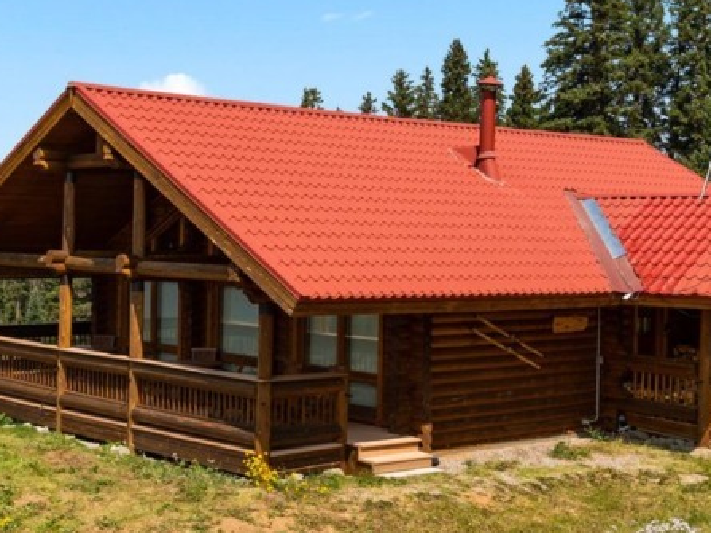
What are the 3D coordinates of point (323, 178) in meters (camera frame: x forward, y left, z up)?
(16.48, 0.57, 1.49)

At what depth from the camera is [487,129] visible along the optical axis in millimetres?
19789

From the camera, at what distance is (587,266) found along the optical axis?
1759 centimetres

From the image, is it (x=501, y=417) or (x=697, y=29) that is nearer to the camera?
(x=501, y=417)

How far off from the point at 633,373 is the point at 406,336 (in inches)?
182

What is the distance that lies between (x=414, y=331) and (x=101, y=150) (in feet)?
19.9

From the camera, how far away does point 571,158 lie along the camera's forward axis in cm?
2242

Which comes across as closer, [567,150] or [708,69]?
[567,150]

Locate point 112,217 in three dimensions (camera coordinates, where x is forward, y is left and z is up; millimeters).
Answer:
(19935, 5065, 1032)

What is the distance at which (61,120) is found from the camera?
16496 mm

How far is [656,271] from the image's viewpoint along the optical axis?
1758 centimetres

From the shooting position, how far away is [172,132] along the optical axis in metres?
15.9

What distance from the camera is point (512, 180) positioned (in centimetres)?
1990

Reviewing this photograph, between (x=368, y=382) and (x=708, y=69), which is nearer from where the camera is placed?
(x=368, y=382)

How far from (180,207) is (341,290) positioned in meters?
2.80

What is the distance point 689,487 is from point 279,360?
6712 mm

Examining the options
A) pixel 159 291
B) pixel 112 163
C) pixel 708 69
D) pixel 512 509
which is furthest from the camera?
pixel 708 69

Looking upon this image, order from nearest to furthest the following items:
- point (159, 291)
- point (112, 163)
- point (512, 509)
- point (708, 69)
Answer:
point (512, 509) → point (112, 163) → point (159, 291) → point (708, 69)

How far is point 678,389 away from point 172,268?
8918 mm

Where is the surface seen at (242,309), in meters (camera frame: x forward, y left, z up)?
(18.46, 2.16, -0.78)

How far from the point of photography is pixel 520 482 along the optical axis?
570 inches

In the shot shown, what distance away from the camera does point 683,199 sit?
732 inches

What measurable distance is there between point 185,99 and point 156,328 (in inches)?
226
